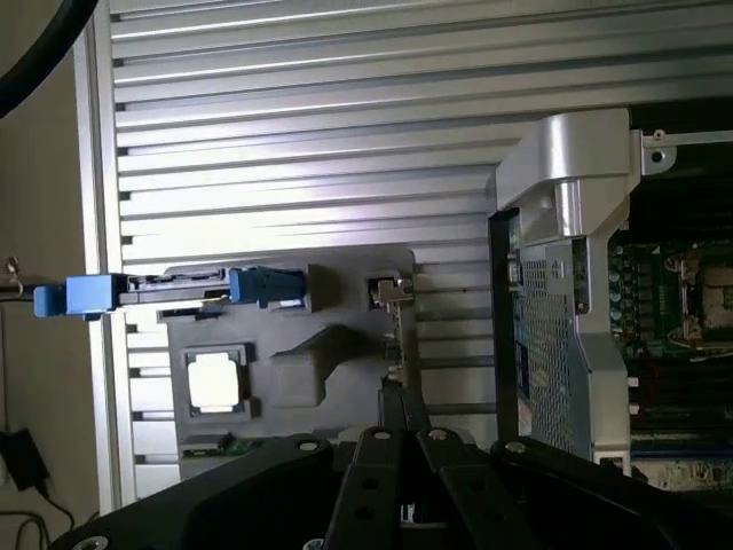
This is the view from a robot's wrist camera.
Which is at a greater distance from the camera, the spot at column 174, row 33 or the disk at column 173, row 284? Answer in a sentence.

Comparing how far the spot at column 174, row 33 and the disk at column 173, row 284 are from the camera, the farther is the spot at column 174, row 33.

